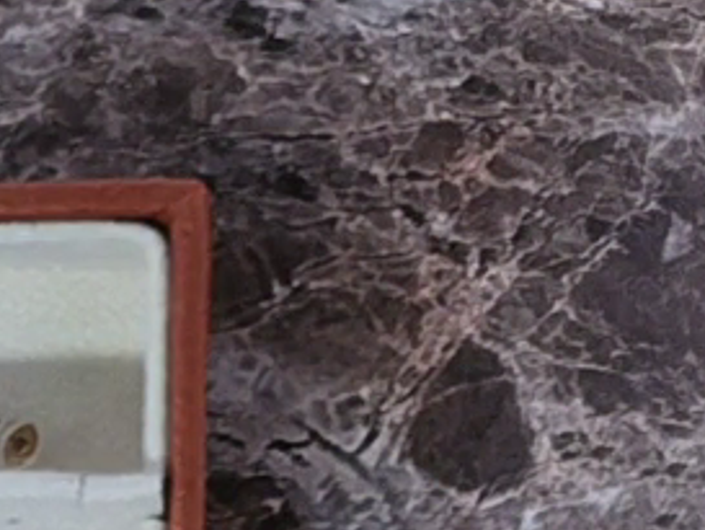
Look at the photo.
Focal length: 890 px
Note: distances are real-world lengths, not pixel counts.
How far is the spot at pixel [210, 55] to the spot at pixel [329, 159]?
Answer: The spot at pixel [329, 159] lies at a distance from the spot at pixel [210, 55] of about 2 centimetres.
Give me the direct distance from the spot at pixel [19, 94] to the spot at pixel [541, 34].
Answer: A straight line from the spot at pixel [19, 94] to the spot at pixel [541, 34] would be 7 centimetres long.
depth from camera for the spot at pixel [19, 94]
Answer: From the lens, the spot at pixel [19, 94] is about 10 centimetres away.
How far away from the viewer does the spot at pixel [378, 241] sit?
Answer: The camera is separated from the spot at pixel [378, 241] by 10 centimetres.
Guess how far the spot at pixel [210, 55] is from the lens.
Answer: The depth of the spot at pixel [210, 55] is 10 centimetres.
How far away does the spot at pixel [329, 159] sit from the point where this was shot?
Answer: From the viewpoint of this photo, the spot at pixel [329, 159] is 10 centimetres away.
Tell me the distance from the viewpoint to the spot at pixel [541, 34].
Answer: From where the picture was taken, the spot at pixel [541, 34] is about 11 centimetres away.
Depth of the spot at pixel [161, 63] from the viewer?
Answer: The camera depth at the spot at pixel [161, 63] is 10 centimetres.
